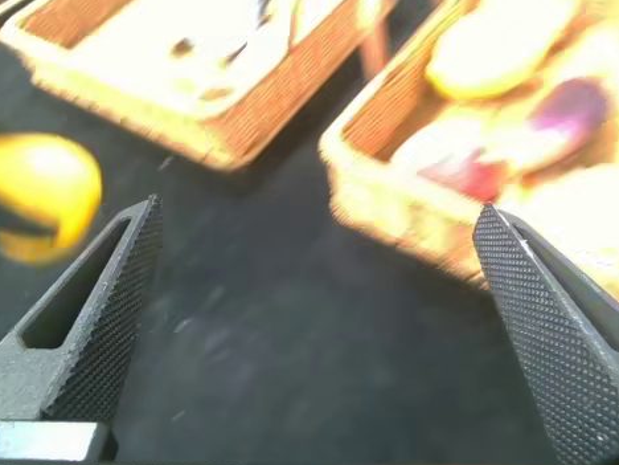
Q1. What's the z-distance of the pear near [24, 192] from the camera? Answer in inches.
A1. 9.4 in

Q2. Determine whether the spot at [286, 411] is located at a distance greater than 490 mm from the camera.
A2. no

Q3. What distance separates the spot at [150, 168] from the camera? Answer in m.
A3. 0.422 m

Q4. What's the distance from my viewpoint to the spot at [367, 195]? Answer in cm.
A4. 30.8 cm

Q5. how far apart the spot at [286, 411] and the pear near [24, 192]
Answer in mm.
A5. 205 mm

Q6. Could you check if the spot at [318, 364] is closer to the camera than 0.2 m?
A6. no

